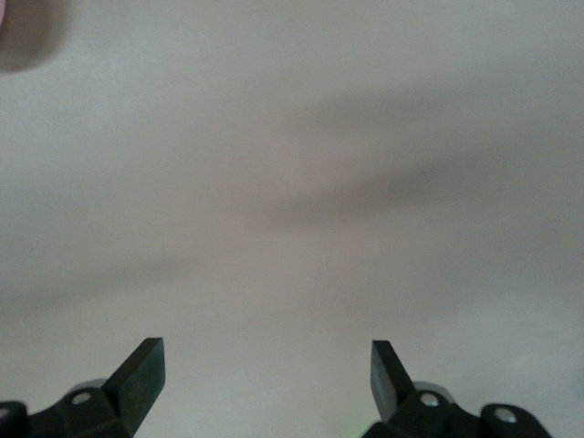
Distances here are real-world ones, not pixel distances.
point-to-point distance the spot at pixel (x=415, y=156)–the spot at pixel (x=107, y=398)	34.5 centimeters
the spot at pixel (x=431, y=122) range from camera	36.0 centimeters
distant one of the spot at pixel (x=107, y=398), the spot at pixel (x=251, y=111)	the spot at pixel (x=251, y=111)
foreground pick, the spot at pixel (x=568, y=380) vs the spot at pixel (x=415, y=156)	the spot at pixel (x=415, y=156)
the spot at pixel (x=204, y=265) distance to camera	40.1 centimeters
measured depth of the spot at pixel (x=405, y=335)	46.6 centimeters
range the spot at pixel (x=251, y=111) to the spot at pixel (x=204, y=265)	17.7 centimeters
